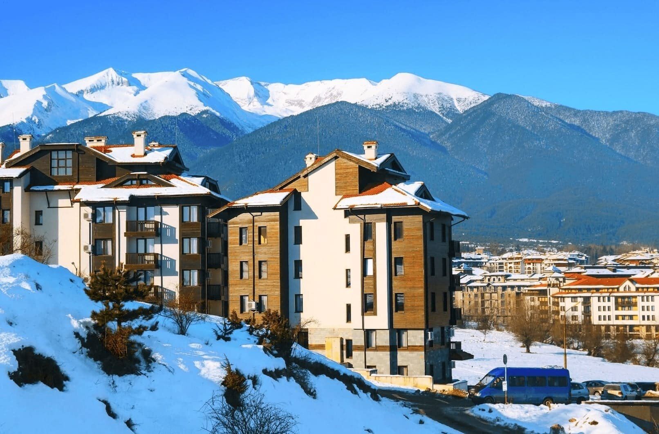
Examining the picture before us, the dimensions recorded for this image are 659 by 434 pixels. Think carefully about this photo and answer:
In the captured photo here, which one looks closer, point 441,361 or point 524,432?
point 524,432

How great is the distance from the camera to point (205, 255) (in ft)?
235

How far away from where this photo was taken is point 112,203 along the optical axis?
2776 inches

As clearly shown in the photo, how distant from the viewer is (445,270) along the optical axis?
67.6 meters

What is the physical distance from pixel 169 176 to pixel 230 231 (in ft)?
29.9

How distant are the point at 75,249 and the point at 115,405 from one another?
4895cm

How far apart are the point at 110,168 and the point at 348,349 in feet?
87.4

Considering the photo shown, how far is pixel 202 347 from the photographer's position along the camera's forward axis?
31750 mm

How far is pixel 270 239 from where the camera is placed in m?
67.5

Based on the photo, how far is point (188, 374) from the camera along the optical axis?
95.1 ft

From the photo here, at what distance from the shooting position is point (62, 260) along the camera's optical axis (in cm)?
7250

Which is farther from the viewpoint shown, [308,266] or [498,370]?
[308,266]

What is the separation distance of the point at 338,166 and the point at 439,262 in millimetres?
10740

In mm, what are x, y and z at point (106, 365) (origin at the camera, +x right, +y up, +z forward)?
(-6977, -4653, 27453)

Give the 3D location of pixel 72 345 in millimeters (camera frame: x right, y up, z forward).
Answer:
(-7981, -4000, 27266)

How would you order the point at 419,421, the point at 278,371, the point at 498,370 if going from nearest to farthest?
the point at 278,371 < the point at 419,421 < the point at 498,370

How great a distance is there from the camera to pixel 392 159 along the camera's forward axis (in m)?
71.5

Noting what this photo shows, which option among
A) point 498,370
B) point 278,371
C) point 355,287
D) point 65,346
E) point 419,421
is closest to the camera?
point 65,346

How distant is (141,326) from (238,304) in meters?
37.7

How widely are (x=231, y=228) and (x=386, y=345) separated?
1516 centimetres

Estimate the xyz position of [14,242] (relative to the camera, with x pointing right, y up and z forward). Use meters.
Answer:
(-20.72, -1.68, 57.91)

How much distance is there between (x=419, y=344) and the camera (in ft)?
207

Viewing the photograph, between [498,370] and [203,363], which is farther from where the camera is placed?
[498,370]
